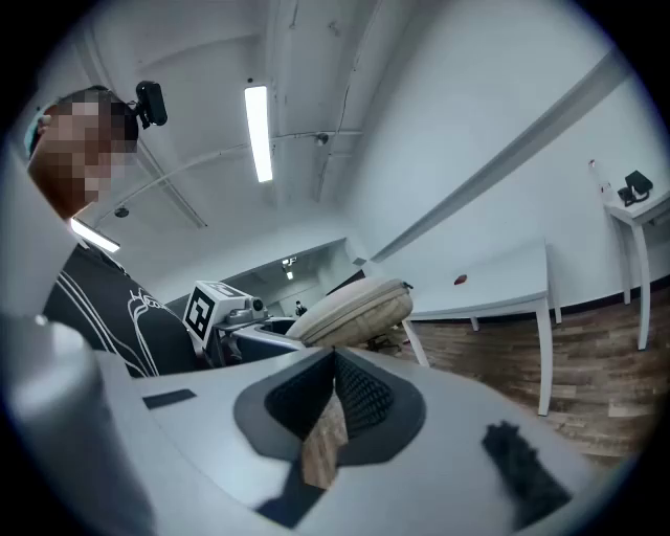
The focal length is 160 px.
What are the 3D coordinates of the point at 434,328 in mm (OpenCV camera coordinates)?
(1521, 960, 2111)

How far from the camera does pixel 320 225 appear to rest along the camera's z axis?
3.081 m

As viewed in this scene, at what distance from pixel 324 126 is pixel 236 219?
7.513 ft

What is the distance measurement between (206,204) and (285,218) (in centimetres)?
147.0

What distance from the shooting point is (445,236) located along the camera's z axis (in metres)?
1.610

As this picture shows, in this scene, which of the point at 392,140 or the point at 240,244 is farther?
the point at 240,244

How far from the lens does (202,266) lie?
2409 millimetres

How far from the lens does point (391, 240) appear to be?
2303mm

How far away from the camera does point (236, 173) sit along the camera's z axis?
199.0cm

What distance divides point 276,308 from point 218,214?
368.2cm

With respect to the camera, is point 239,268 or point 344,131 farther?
point 239,268

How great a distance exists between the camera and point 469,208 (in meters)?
1.243

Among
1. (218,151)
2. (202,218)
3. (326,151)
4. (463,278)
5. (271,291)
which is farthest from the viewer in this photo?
(271,291)

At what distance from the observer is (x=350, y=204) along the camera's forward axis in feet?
9.675

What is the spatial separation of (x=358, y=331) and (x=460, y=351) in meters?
1.928

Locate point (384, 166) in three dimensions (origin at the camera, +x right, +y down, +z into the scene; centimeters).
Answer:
(64.4, -131.0, 184.7)

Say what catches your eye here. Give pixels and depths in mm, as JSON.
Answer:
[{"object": "pouch", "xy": [357, 309], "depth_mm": 133}]

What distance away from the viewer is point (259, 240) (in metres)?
2.759
